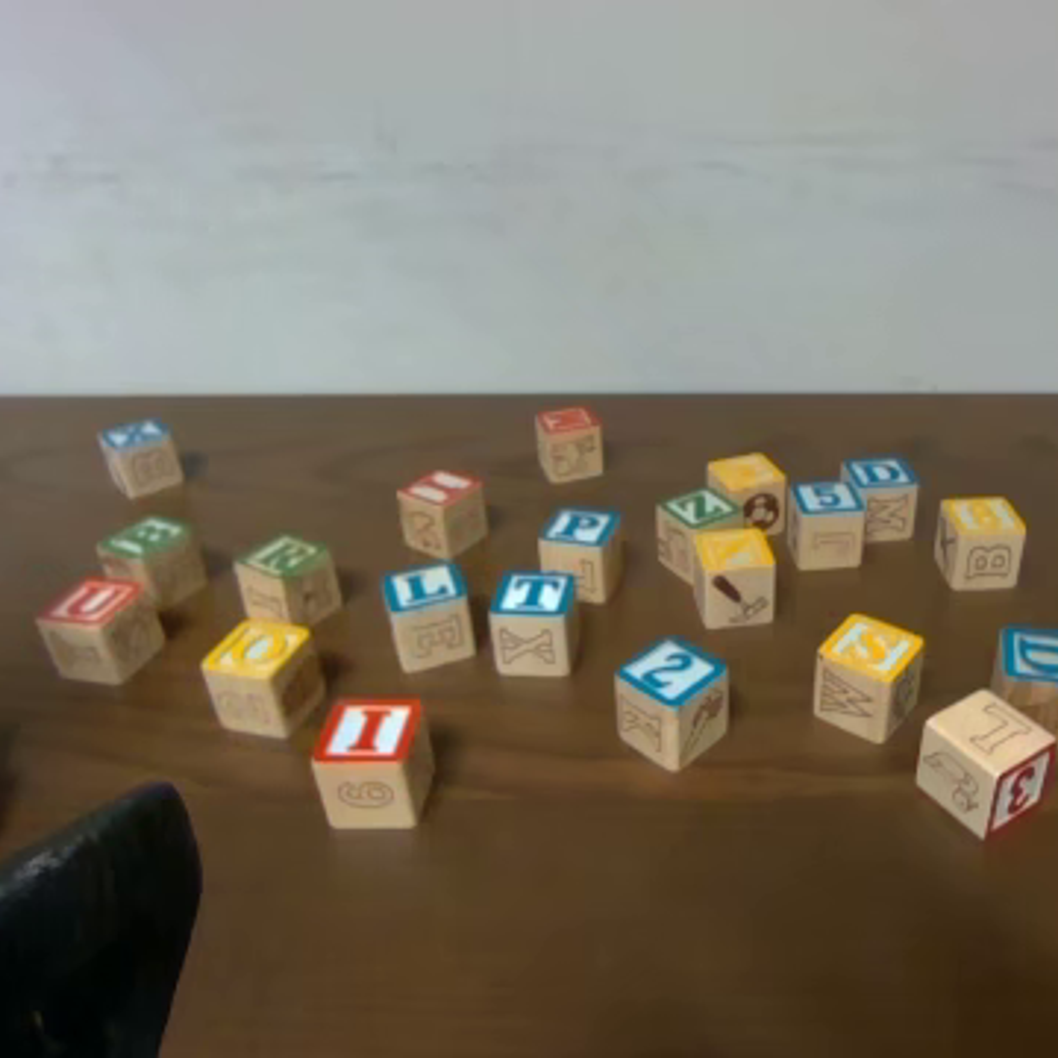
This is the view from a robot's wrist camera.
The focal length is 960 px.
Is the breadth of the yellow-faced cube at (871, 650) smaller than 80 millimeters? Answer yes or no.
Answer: Yes
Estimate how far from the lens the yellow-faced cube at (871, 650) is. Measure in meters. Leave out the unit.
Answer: 0.345
